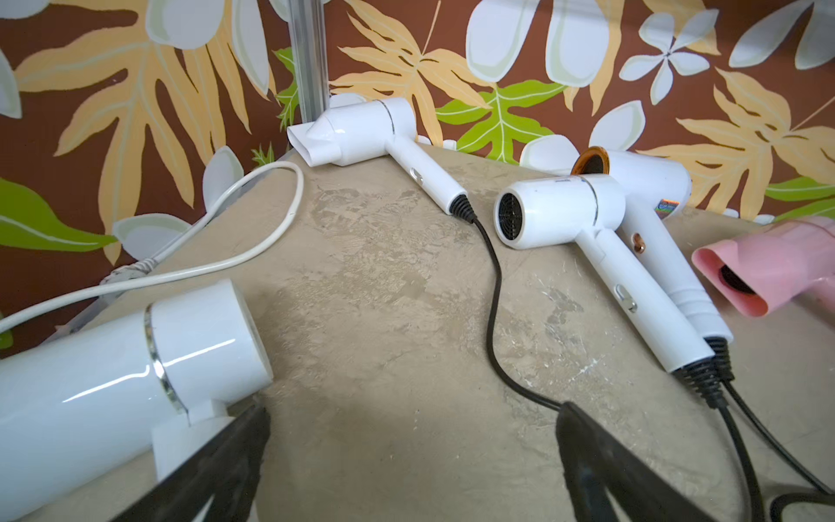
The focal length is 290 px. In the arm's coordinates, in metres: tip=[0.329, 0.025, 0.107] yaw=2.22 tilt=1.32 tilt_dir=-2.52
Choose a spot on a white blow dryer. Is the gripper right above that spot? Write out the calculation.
White blow dryer: at (355, 133)
Spot straight below the gripper: (393, 498)
Error right in the image ≈ -0.069 m
Error up in the image ≈ 0.329 m
Image right, in the arm's axes = (cos(yaw), sin(yaw)) = (cos(2.22), sin(2.22)) = (-0.605, 0.797)
Image up, in the arm's axes = (-sin(yaw), cos(yaw)) = (-0.797, -0.605)
Move = error right * image right + error up * image up = -0.069 * (-0.605, 0.797) + 0.329 * (-0.797, -0.605) = (-0.220, -0.254) m
Target = tip + move = (0.329, 0.025) + (-0.220, -0.254) = (0.109, -0.229) m
Length of the move = sqrt((-0.220)^2 + (-0.254)^2) = 0.336 m
Lined up (within 0.02 m)? 0.336 >= 0.02, so no
